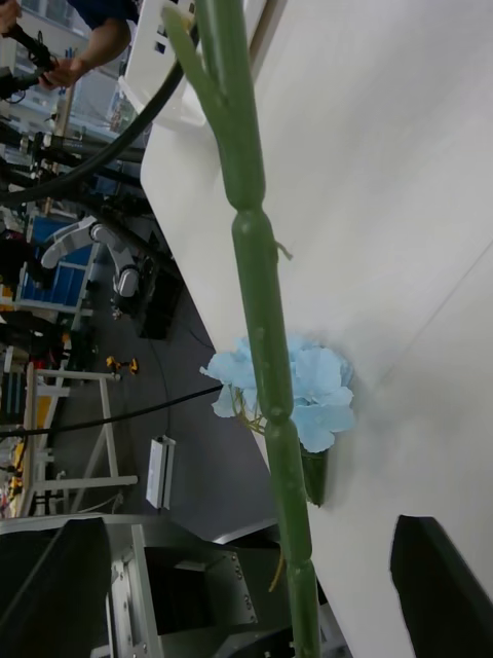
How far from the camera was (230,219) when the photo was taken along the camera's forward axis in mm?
547

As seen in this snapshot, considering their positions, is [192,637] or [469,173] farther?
[192,637]

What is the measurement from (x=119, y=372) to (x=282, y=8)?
341.0 centimetres

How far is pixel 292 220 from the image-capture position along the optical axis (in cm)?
42.8

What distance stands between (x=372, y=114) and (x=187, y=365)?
7.121ft

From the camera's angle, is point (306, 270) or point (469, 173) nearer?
point (469, 173)

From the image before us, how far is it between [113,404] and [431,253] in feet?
12.276

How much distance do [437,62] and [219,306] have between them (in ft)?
1.141

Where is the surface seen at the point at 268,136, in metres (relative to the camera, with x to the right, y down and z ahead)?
(0.033, -0.236, 0.489)

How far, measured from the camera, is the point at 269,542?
62.9 cm

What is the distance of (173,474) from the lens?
7.873 ft

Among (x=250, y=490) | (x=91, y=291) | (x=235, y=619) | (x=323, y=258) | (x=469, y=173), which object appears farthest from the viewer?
(x=91, y=291)

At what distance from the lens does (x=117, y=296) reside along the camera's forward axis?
2867mm

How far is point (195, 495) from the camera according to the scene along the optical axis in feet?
6.971

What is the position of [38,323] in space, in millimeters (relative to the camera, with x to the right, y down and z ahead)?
(-2214, -77, 4390)

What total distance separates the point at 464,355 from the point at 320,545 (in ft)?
0.653

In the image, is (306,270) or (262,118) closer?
(306,270)

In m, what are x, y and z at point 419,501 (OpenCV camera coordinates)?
(0.118, 0.114, 0.266)

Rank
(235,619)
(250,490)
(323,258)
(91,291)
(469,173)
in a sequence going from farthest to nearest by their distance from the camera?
(91,291), (250,490), (235,619), (323,258), (469,173)

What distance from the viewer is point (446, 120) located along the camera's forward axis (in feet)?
0.931

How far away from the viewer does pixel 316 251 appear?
38.7 centimetres

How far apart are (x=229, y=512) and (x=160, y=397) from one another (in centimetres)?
110.6

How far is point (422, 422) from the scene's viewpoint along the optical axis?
27.2cm
